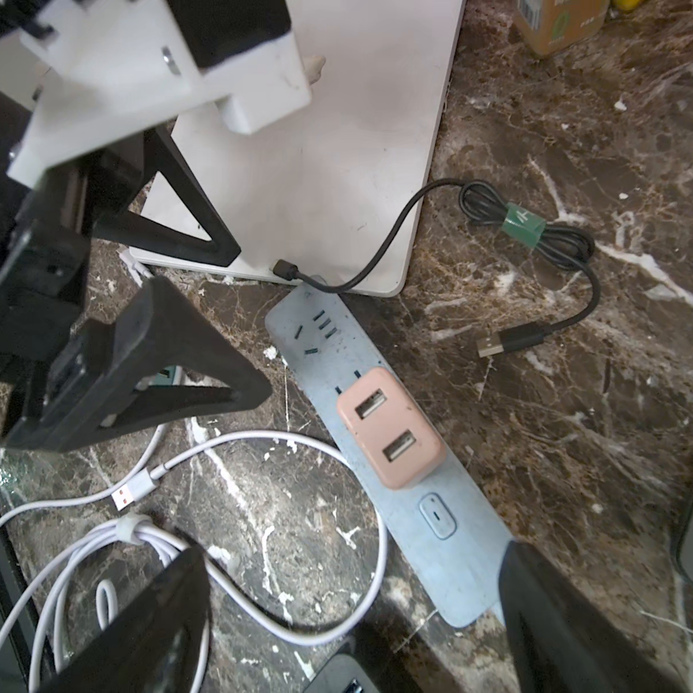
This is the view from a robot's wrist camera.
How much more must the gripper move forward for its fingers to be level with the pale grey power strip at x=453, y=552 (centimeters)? 5.1cm
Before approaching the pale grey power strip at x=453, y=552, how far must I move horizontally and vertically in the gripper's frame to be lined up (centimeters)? right: 4.1cm, down: 6.3cm
